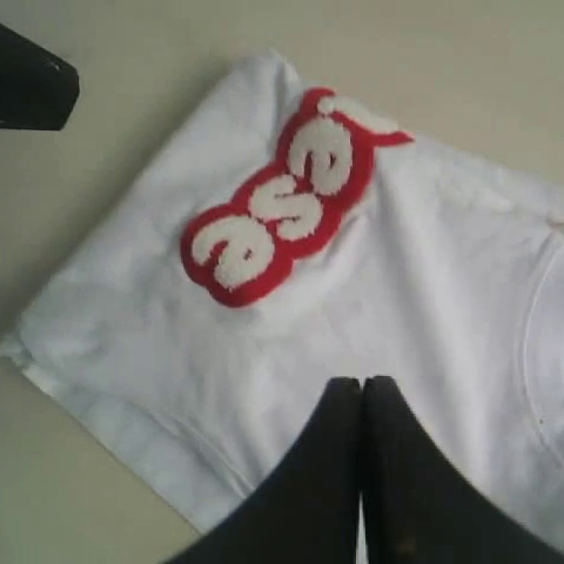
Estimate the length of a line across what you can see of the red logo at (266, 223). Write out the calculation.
Physical size ≈ 14.6 cm
Edges: (208, 289), (368, 110)
Size in the image = √((368 − 208)² + (289 − 110)²) = 240 px
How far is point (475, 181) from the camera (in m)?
0.336
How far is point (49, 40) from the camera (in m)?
0.423
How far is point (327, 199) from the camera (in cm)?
33.7
